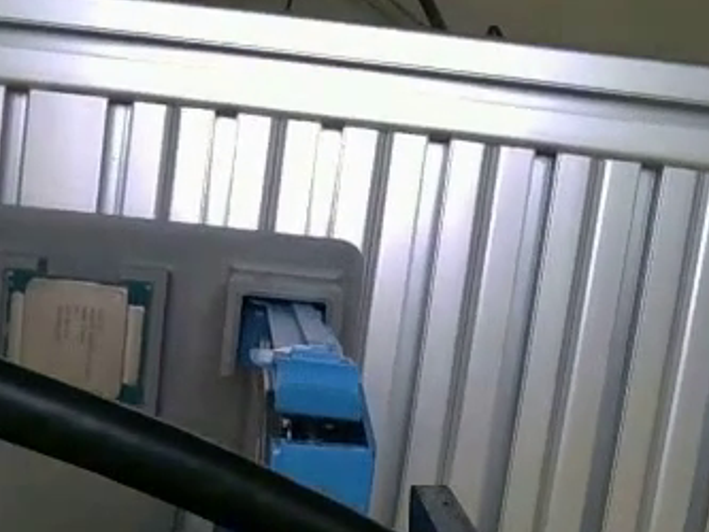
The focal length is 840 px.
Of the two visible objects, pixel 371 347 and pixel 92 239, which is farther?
pixel 371 347

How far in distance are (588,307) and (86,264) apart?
0.624 ft

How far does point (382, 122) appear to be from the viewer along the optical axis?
319mm

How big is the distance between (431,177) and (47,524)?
0.652ft

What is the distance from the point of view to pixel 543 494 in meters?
0.335

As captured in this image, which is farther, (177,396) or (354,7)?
(354,7)

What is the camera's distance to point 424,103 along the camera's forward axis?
320mm

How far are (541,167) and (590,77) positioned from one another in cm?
3.7

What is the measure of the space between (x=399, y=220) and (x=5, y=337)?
0.153m

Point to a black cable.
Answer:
(3, 399)

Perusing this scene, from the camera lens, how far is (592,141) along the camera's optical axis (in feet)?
1.072

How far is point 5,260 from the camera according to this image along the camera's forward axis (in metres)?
0.295

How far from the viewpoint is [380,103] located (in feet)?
1.044

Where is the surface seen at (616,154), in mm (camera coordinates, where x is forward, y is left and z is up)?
(328, -97, 42)

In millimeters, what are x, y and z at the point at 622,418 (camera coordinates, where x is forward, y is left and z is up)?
(334, -102, -59)

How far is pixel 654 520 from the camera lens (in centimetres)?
33.9

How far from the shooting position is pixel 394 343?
32.3 centimetres

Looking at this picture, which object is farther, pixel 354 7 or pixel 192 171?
pixel 354 7
